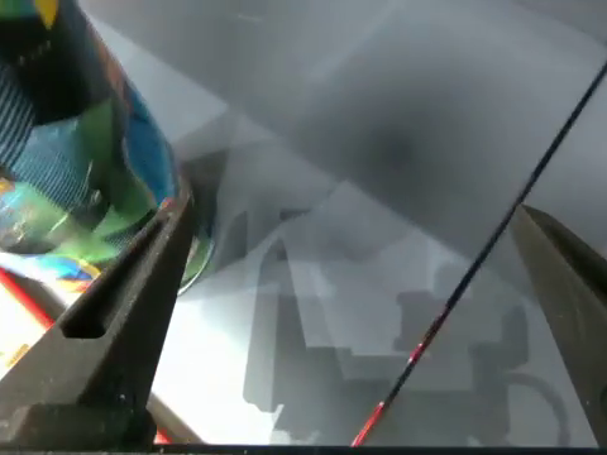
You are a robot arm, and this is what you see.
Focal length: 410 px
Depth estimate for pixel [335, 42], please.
0.254 m
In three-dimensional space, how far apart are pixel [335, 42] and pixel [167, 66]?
0.105 m
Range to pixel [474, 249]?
0.188 m
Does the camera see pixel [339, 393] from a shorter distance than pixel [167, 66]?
Yes
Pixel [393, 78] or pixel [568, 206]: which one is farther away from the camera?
Pixel [393, 78]
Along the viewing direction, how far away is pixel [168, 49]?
0.265 m
